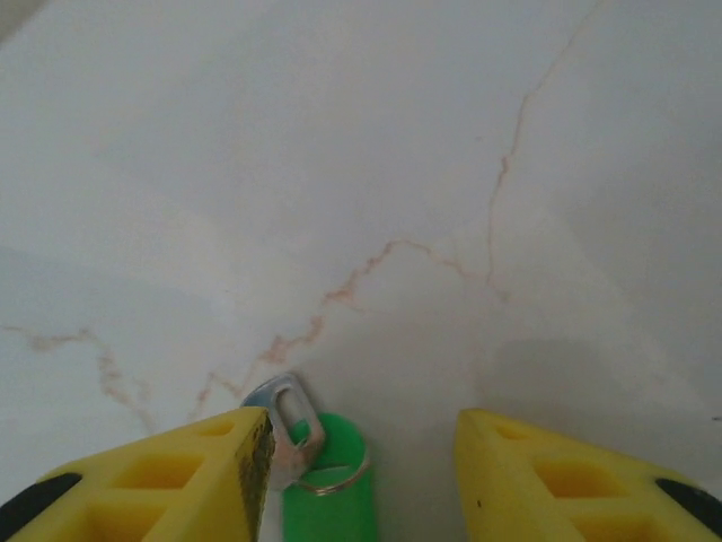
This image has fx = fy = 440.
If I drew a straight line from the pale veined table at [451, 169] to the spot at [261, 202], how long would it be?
About 5.5cm

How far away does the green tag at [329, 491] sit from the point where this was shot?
About 9.7cm

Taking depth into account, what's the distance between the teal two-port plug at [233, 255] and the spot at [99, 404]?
Not found

